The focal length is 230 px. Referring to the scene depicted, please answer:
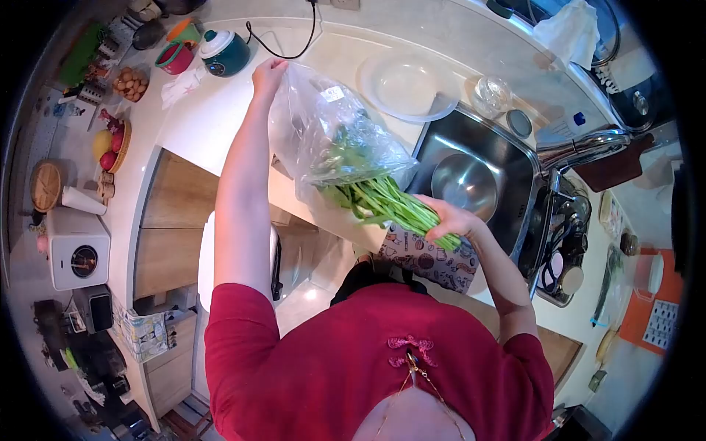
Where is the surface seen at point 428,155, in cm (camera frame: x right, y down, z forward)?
(28.5, -22.8, 71.2)

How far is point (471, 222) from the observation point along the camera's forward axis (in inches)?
14.59

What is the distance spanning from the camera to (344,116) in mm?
354

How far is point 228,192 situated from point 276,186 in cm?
27.3

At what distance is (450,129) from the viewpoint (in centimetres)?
69.2

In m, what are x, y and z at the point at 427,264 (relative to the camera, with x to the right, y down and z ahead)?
(0.195, 0.102, 0.508)

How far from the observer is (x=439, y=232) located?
1.262 feet

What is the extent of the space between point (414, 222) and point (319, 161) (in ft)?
0.670

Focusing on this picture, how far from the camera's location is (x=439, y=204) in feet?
1.306

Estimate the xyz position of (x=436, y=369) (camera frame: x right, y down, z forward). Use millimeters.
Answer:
(93, 151, 181)

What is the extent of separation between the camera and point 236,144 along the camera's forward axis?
0.979ft

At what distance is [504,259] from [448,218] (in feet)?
0.442

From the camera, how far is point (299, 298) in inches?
52.18

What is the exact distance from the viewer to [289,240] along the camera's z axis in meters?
1.384

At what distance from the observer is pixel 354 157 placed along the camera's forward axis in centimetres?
33.2

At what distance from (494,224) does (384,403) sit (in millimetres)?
664

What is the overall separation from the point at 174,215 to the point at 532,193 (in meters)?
1.430
